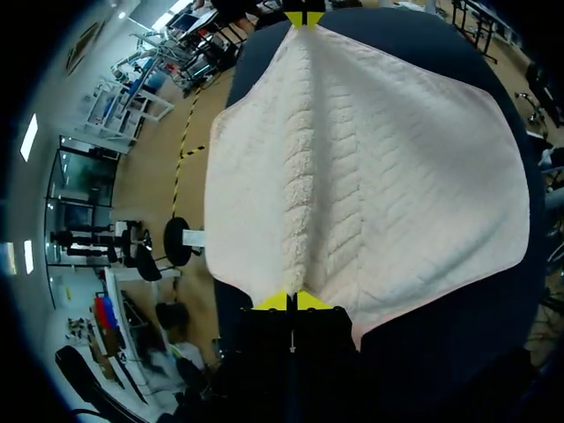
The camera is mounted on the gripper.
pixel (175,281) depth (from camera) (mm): 1419
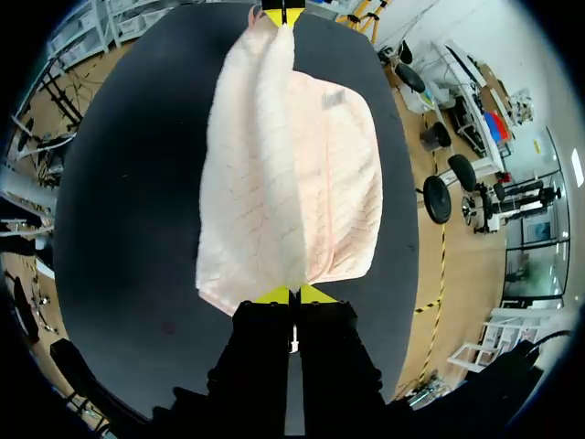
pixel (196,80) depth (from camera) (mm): 238
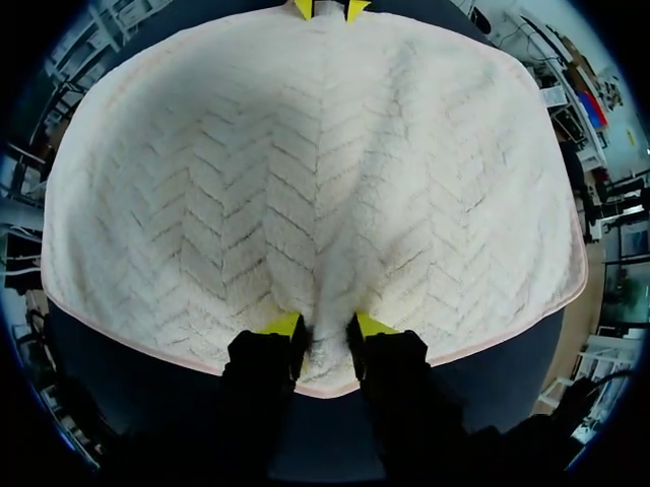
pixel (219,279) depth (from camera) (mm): 99
